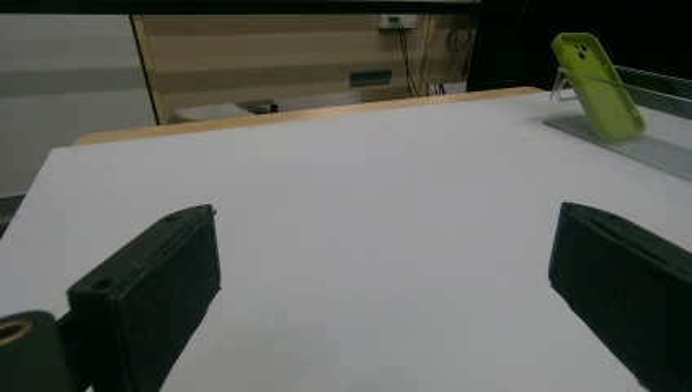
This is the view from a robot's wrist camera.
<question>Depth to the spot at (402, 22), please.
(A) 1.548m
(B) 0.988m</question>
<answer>A</answer>
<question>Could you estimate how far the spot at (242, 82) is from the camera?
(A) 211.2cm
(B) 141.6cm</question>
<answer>B</answer>
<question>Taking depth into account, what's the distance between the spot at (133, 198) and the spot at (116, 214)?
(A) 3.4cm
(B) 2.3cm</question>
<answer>B</answer>
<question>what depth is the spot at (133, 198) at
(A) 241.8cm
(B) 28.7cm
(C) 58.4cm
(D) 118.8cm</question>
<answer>B</answer>
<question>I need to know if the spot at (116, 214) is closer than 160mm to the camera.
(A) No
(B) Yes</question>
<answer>A</answer>
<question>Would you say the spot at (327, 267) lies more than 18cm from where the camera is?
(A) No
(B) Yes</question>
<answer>B</answer>
